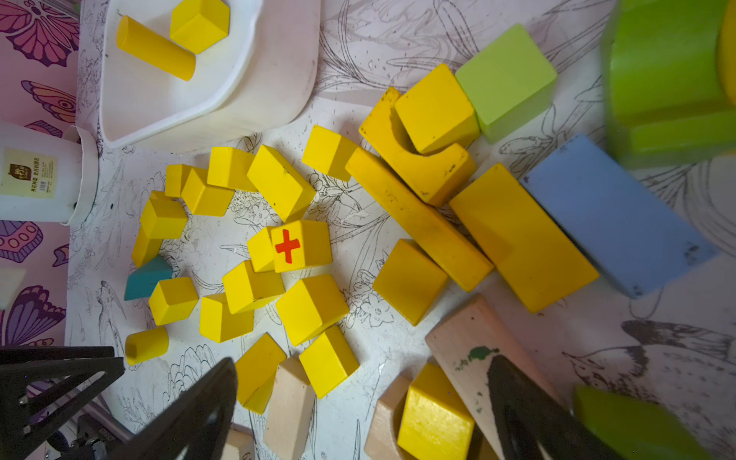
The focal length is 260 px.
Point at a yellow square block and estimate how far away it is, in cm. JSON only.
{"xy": [410, 281], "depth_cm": 12.9}
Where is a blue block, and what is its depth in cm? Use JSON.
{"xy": [622, 225], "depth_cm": 10.2}
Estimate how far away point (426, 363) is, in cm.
14.9
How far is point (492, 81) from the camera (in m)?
0.114
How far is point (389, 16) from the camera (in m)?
0.174
